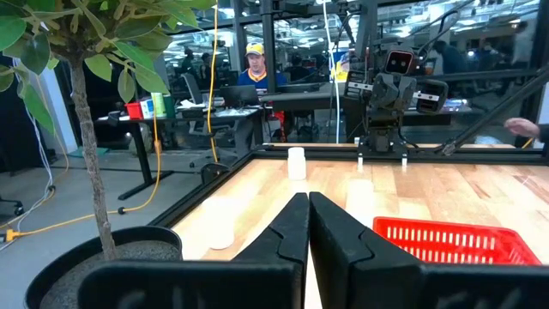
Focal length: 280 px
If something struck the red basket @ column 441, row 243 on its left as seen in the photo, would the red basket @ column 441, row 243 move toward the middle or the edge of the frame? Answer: the edge
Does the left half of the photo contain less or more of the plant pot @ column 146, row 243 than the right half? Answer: more
